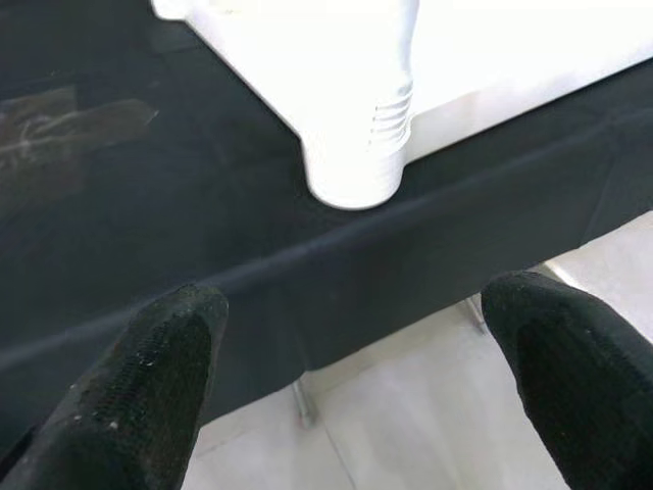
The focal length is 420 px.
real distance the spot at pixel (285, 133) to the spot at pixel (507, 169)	13.9 centimetres
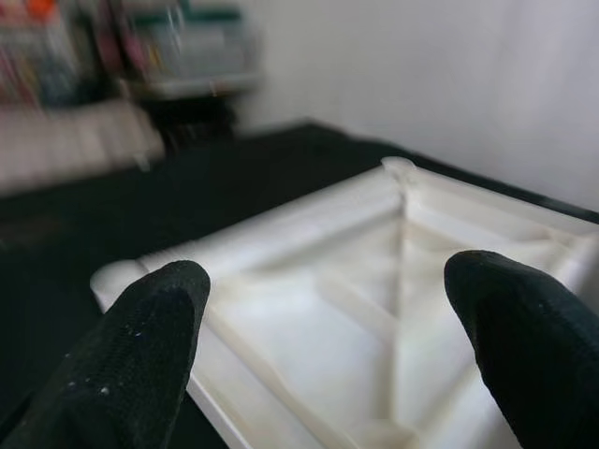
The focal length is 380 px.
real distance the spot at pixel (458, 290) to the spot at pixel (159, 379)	7.1 centimetres
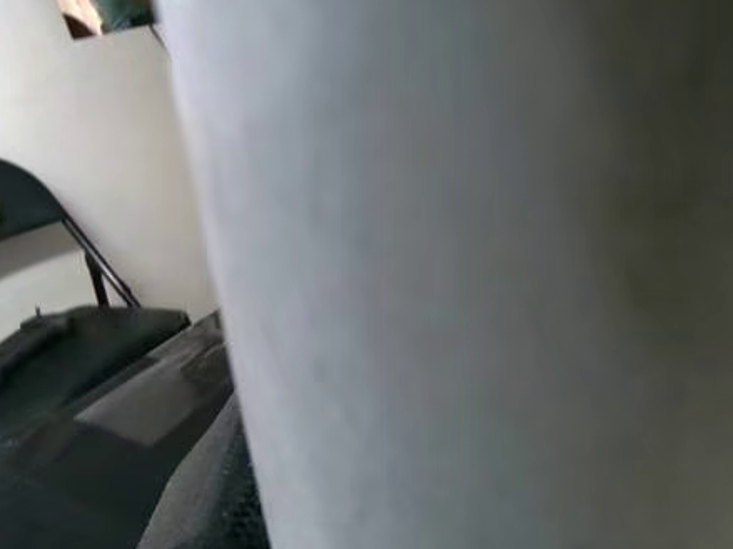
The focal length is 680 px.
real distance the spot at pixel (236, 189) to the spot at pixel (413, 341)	2.1 centimetres
